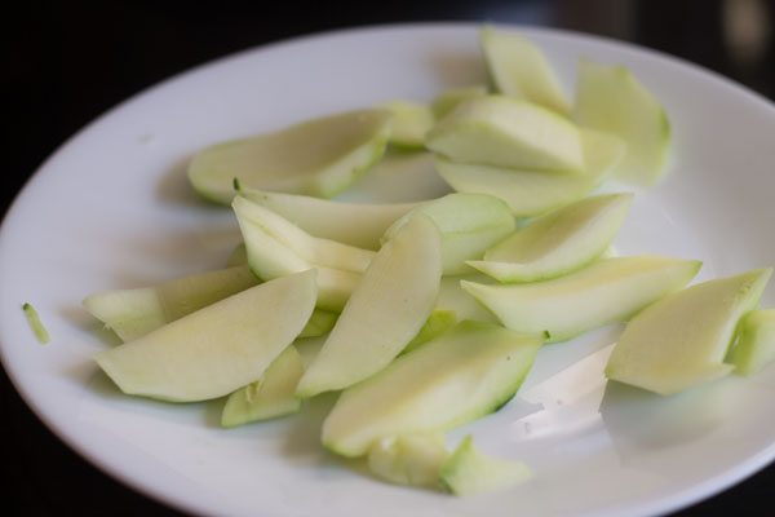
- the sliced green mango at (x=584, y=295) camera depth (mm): 493
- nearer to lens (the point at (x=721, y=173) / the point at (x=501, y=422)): point at (x=501, y=422)
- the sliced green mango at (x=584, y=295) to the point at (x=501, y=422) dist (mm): 52
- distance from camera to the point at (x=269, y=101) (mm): 627
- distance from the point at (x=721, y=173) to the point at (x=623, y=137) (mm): 38
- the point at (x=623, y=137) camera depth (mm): 586
